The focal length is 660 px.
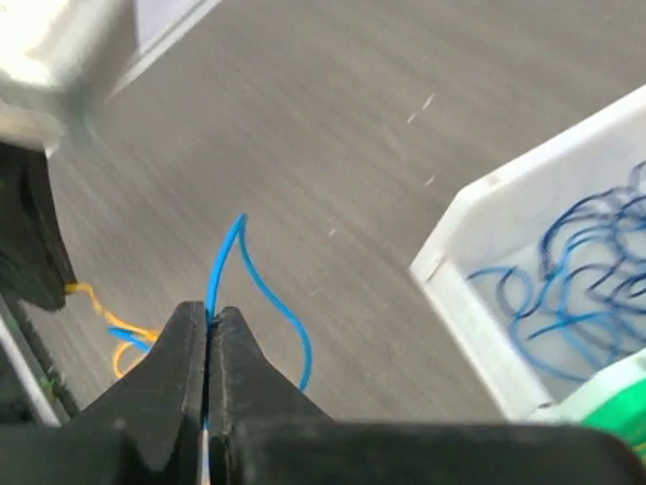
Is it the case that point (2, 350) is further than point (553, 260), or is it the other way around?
point (2, 350)

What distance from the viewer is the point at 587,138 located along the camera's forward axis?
354 mm

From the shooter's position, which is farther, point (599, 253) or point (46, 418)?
point (46, 418)

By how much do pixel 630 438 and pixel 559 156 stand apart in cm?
13.8

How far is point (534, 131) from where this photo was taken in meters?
0.453

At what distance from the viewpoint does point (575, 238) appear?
401 mm

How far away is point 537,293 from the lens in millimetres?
397

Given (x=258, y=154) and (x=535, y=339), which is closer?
(x=535, y=339)

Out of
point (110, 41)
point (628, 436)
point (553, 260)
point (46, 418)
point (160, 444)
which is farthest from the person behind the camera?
point (46, 418)

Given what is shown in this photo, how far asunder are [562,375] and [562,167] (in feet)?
0.362

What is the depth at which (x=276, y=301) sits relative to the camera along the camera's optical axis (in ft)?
1.456

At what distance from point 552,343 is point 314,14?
33.5 cm

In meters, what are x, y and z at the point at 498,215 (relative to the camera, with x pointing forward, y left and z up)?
(0.374, -0.092, 0.014)

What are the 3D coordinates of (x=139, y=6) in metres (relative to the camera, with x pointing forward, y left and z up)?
(0.659, 0.190, 0.244)

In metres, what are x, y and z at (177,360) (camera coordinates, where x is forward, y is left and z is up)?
(0.103, 0.023, -0.019)

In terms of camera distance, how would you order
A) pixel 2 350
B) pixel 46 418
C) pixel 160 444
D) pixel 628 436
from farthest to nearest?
pixel 2 350 → pixel 46 418 → pixel 628 436 → pixel 160 444

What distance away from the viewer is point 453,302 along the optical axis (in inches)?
14.72

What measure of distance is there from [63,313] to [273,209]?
186 millimetres

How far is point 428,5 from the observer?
0.530 metres

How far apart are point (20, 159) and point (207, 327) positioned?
107 mm

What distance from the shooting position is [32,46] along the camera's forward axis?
12.8cm

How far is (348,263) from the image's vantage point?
1.465 ft
